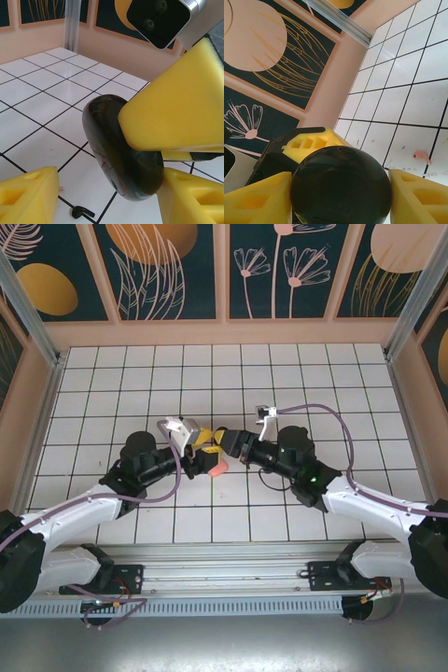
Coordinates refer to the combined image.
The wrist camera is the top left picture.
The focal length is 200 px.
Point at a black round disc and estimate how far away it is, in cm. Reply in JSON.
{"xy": [112, 148], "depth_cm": 7.3}
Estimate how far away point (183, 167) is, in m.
0.388
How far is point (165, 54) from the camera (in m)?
0.682
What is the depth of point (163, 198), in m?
0.082
